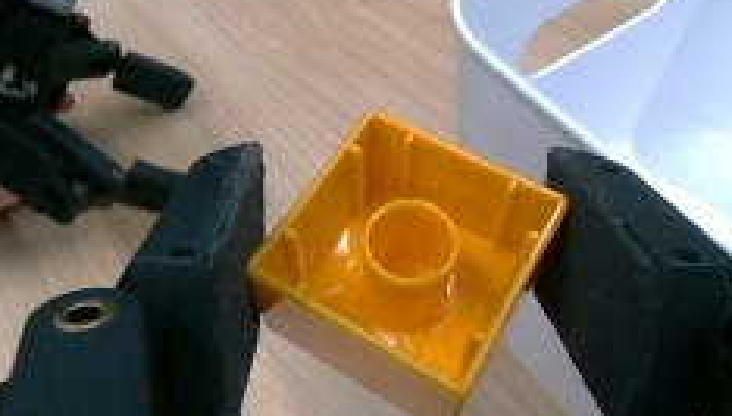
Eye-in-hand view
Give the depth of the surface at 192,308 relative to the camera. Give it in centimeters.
7.5 cm
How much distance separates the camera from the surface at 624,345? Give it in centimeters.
8.3 cm
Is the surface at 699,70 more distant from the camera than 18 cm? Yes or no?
yes
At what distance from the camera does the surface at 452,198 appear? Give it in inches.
4.5 in
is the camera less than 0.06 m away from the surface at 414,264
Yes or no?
no
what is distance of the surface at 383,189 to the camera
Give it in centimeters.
12.1 cm
